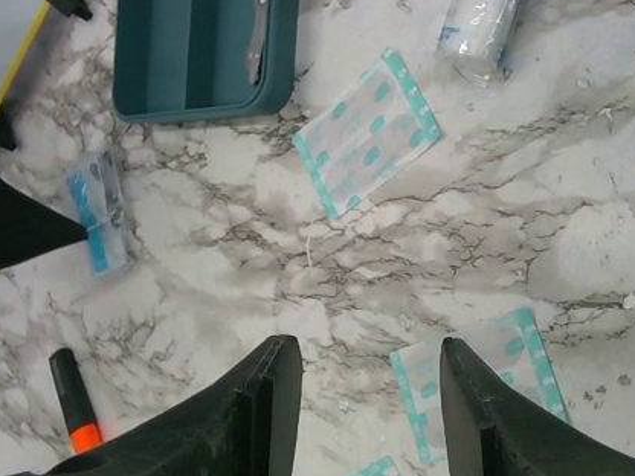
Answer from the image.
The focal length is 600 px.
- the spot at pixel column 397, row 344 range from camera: 34.1 cm
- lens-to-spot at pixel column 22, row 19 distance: 54.1 cm
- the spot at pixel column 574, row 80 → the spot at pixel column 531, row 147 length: 3.8 cm
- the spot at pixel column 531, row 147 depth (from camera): 29.9 cm
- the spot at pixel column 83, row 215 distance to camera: 53.1 cm
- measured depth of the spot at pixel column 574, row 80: 28.7 cm
